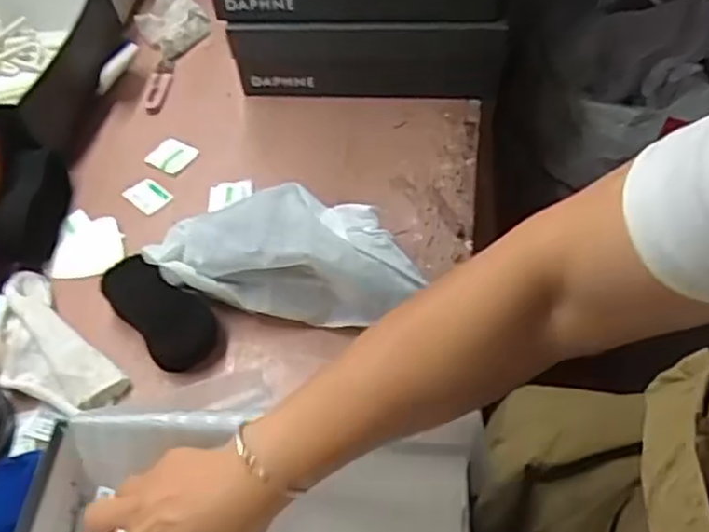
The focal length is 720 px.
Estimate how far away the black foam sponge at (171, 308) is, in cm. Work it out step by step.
Edge pixels: (124, 257), (211, 365)
Physical size ≈ 12.8 cm
Apparent size = √((211 - 124)² + (365 - 257)²) = 139 px
Distance = focal length · physical size / apparent size = 720 · 12.8 / 139 = 66.3 cm
